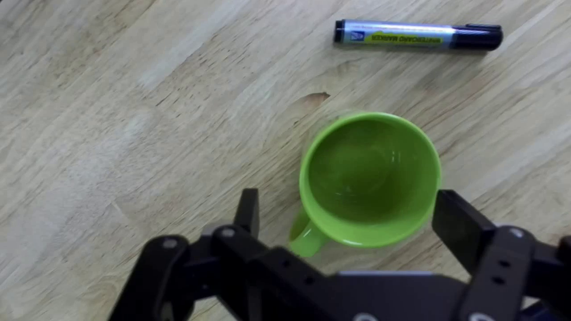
- what is distance between the black cap located at column 477, row 36 and the point at column 196, row 123
(in millimeters) Number only.
= 239
- How far away does the point at column 167, row 59 sit from the point where this was shot? (in millimeters) Number only.
= 284
- What is the depth value of the point at column 477, row 100? (in millimeters) Number only.
= 275
